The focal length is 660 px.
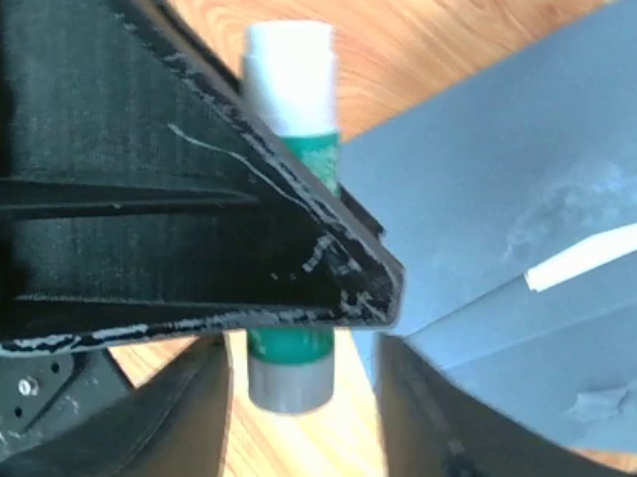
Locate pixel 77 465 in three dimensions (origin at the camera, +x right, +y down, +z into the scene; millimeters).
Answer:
(-28, 26, 73)

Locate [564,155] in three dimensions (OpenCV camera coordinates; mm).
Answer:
(98, -33, 265)

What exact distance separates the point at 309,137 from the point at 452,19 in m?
0.20

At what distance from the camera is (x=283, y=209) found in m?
0.11

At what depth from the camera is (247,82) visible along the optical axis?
4.76 inches

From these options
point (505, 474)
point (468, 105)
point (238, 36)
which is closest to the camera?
point (505, 474)

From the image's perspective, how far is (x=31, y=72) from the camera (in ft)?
0.33

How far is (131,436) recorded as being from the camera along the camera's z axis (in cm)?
8.5

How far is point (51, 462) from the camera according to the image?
0.07 m

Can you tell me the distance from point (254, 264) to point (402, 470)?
0.04 meters

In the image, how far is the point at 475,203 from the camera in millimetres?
279

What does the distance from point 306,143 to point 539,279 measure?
0.18 m

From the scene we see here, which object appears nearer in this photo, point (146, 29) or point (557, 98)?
point (146, 29)

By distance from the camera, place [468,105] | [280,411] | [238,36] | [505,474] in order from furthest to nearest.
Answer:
[238,36] > [468,105] > [280,411] > [505,474]

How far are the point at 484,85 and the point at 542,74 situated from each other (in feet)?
0.08

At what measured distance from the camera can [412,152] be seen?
11.52 inches

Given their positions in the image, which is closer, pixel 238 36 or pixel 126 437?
pixel 126 437

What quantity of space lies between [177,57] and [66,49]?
0.02 meters

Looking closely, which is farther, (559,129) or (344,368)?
(344,368)

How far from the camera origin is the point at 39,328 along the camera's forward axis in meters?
0.11

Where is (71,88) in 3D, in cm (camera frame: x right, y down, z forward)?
(-3.8, -2.3, 10.2)

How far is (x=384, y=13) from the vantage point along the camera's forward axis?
30.1 centimetres

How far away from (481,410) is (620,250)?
0.605 feet
